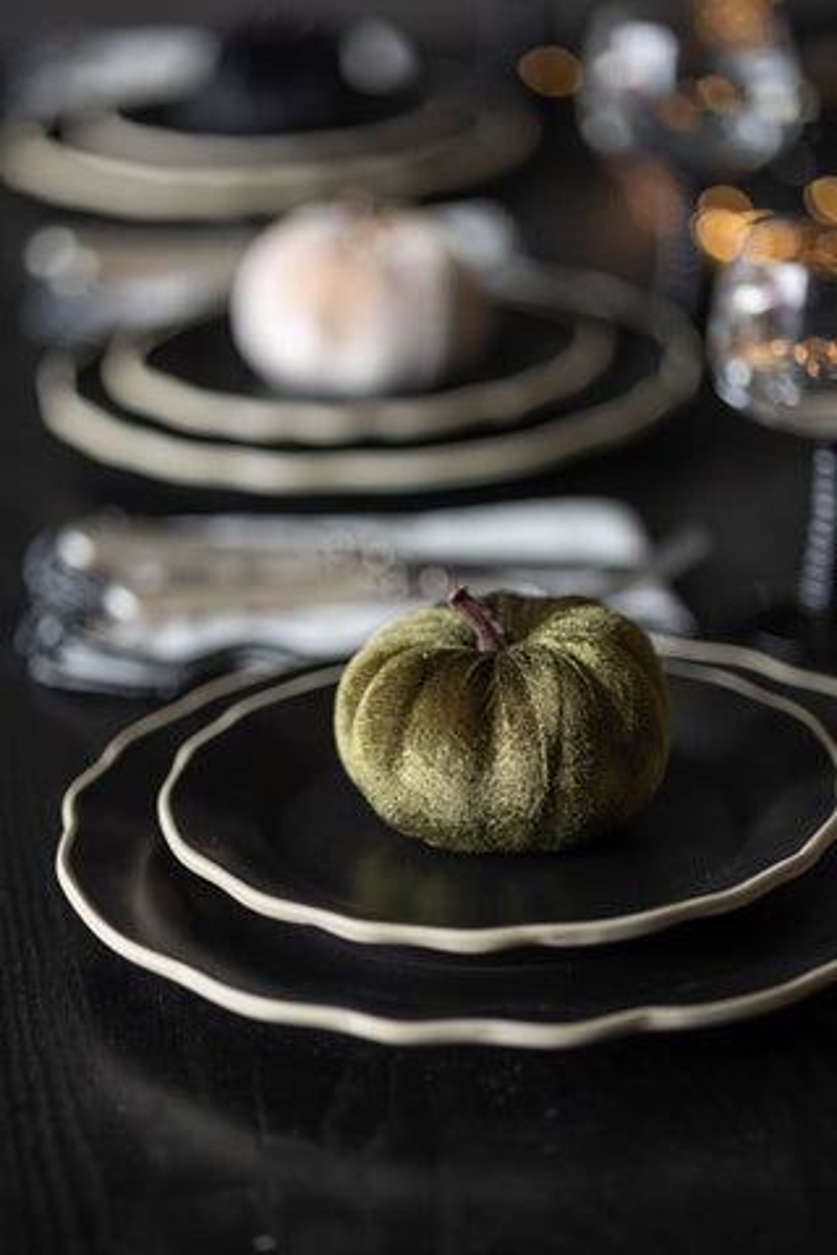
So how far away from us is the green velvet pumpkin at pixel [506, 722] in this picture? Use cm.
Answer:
82.5 cm
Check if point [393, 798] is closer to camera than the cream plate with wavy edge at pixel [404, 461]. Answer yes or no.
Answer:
yes
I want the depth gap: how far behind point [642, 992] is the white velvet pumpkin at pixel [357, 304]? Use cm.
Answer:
34.9 cm
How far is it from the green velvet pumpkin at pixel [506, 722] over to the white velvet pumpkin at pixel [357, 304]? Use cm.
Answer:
36.5 cm
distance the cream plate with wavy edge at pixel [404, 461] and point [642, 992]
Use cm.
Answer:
37.1 cm
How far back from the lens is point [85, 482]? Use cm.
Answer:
119.1 cm
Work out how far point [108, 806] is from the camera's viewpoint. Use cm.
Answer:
87.2 cm
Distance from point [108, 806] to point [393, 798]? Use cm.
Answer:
9.8 cm
